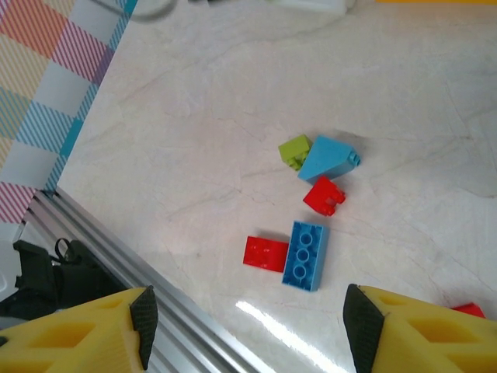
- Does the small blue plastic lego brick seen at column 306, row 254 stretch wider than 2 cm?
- yes
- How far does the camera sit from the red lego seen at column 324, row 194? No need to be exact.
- around 29 cm
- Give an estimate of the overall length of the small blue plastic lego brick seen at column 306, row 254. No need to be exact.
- around 6 cm
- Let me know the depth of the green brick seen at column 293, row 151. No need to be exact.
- around 32 cm
